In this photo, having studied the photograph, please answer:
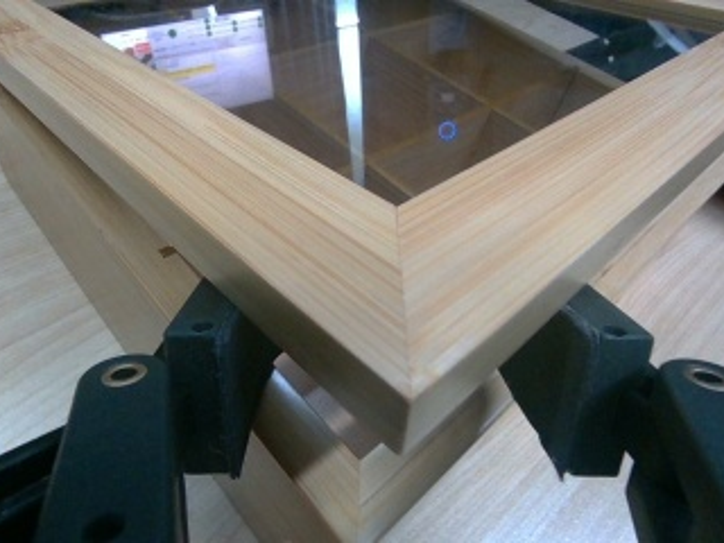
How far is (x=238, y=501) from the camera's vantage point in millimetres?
130

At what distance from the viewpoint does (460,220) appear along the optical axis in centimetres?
7.7

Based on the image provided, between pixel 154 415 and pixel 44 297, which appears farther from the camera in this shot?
pixel 44 297

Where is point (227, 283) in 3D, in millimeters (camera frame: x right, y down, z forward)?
(-21, 2, 75)

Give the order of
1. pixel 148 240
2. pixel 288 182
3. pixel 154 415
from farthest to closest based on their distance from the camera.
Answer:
pixel 148 240 > pixel 288 182 > pixel 154 415

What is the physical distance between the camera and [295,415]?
0.086m

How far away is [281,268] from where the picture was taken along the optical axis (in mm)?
66

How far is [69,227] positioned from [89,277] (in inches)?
0.73

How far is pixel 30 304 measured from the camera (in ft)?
0.609

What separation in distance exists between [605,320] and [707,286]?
23.4 cm

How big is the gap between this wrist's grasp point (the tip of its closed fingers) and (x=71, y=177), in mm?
93

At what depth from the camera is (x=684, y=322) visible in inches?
9.51

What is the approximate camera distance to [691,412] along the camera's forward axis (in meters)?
0.063

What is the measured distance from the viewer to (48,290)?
19.1 cm

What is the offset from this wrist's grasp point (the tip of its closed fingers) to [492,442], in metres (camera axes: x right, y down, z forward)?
(0.043, 0.055, 0.067)

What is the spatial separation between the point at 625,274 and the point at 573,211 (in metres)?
0.066

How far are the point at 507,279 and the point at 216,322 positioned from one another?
1.67 inches

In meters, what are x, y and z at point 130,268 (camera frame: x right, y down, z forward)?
(-0.051, -0.001, 0.104)

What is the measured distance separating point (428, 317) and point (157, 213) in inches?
2.01

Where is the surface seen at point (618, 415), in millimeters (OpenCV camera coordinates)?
(39, 22, 76)

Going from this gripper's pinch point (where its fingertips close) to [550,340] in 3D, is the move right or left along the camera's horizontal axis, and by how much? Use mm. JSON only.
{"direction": "right", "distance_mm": 27}

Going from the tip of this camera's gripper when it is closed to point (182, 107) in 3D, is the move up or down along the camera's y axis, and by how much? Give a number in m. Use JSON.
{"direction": "up", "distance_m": 0.040}

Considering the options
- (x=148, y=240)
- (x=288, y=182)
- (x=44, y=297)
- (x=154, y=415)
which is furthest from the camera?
(x=44, y=297)

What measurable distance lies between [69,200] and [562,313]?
0.432 ft

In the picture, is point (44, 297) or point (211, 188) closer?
point (211, 188)

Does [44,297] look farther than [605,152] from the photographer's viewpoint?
Yes

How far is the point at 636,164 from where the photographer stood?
3.68 inches
